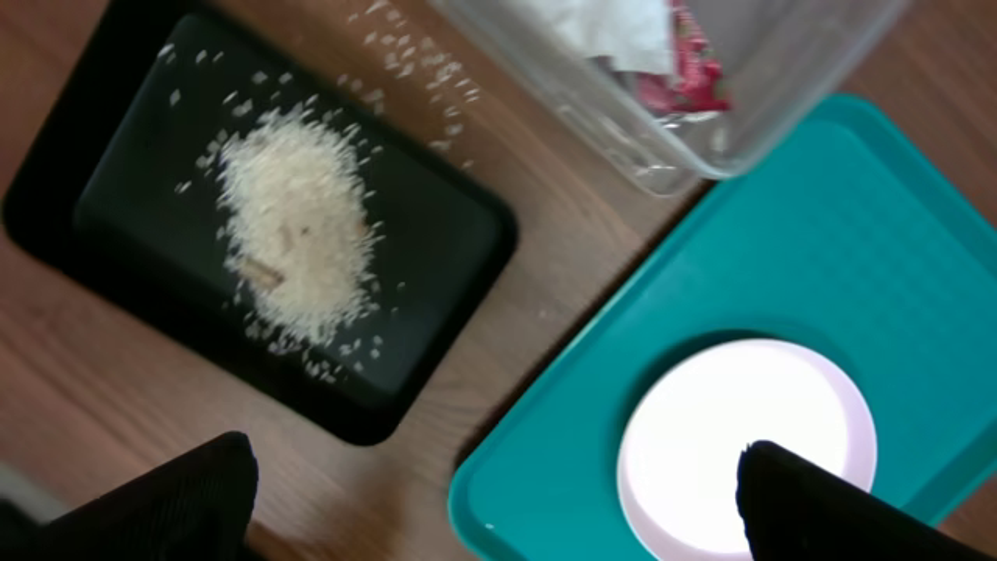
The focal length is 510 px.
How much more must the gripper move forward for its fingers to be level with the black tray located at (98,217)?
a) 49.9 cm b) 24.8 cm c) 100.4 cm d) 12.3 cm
b
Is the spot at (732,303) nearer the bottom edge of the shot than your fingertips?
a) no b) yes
a
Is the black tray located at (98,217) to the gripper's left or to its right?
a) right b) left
b
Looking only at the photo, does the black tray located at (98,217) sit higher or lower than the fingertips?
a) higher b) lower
a
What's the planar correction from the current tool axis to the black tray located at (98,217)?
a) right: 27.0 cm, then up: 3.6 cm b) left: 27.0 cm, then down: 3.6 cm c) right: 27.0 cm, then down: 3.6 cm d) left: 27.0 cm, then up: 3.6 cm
b
